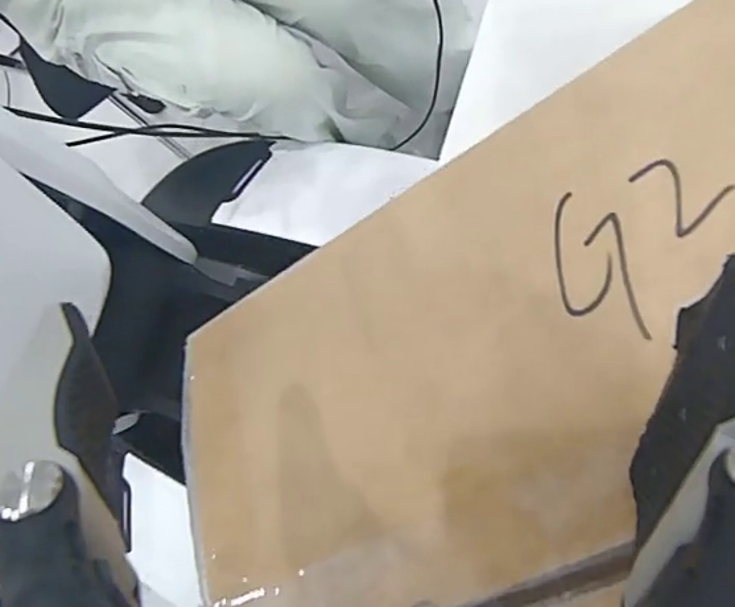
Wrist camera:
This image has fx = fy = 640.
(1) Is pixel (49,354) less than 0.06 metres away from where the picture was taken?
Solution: no
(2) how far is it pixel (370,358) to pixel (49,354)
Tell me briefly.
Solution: It's about 0.094 metres.
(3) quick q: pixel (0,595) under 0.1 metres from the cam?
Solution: yes
